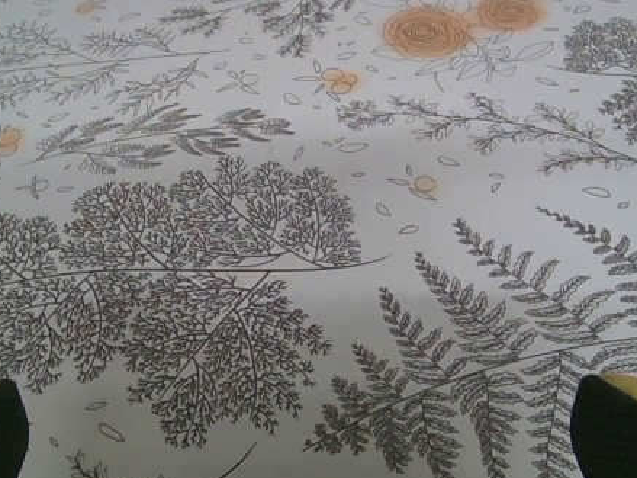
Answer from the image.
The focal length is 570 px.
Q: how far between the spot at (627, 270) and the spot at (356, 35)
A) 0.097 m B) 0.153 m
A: B) 0.153 m
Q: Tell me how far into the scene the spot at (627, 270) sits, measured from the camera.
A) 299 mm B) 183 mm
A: B) 183 mm
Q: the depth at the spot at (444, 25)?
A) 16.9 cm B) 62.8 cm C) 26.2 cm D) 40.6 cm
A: C) 26.2 cm
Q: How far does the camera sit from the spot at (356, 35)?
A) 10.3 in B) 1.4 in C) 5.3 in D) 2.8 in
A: A) 10.3 in
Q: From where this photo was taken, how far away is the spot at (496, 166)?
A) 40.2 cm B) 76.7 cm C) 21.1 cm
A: C) 21.1 cm
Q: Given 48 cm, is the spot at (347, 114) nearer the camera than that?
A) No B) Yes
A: B) Yes
